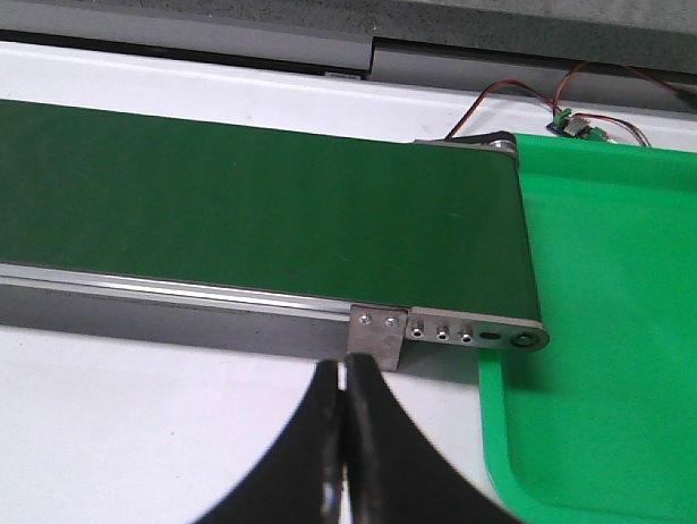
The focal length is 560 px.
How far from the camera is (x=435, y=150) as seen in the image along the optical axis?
40.4 centimetres

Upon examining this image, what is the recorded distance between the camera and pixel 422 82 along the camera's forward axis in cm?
57.7

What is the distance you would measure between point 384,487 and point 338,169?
0.329 m

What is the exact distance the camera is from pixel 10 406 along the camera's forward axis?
335mm

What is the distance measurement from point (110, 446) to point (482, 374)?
0.222m

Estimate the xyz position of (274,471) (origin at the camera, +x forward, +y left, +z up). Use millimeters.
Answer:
(74, 10, -27)

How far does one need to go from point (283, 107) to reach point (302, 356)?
0.273 meters

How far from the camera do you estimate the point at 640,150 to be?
0.478 metres

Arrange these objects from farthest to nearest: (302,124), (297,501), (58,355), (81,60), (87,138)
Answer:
(81,60)
(302,124)
(87,138)
(58,355)
(297,501)

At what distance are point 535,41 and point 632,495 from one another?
0.385 metres

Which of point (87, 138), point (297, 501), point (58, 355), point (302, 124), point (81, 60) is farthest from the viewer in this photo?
point (81, 60)

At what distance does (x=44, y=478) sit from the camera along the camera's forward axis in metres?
0.311

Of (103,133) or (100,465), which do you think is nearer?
(100,465)

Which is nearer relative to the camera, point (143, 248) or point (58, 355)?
point (143, 248)

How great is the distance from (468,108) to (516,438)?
0.337 m

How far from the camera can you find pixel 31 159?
1.215ft

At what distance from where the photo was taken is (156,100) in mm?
530

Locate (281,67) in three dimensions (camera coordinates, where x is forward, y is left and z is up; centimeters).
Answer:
(58.0, 7.0, 20.3)

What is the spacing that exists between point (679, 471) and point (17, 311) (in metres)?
0.417

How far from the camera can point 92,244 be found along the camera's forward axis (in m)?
0.329

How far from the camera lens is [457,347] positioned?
1.244 ft

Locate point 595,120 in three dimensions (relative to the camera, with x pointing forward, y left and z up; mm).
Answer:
(551, -242, 138)

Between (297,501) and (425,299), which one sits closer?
(297,501)
